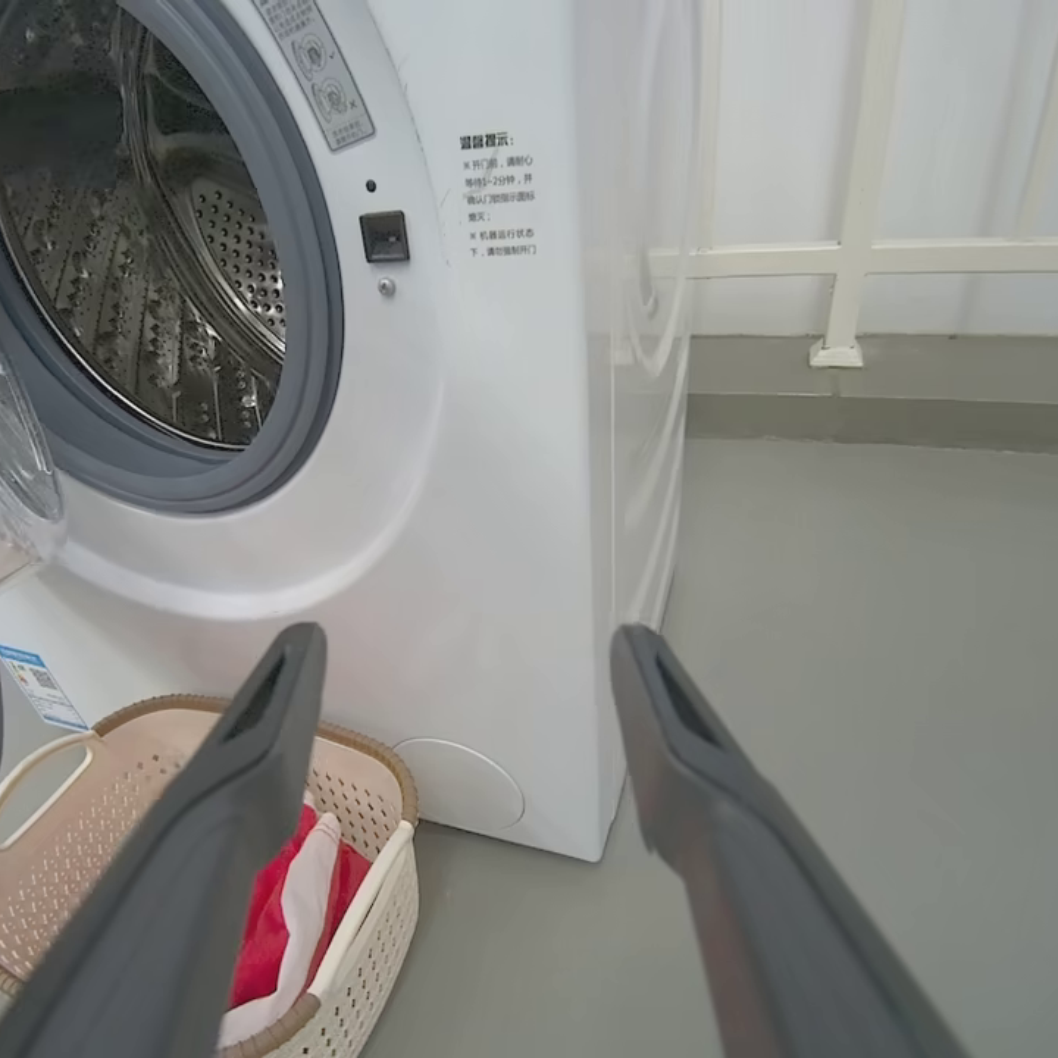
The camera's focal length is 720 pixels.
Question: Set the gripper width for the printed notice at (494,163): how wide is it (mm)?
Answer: 33 mm.

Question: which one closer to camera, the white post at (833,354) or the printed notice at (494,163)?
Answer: The printed notice.

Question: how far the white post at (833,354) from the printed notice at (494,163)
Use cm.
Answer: 97.2 cm.

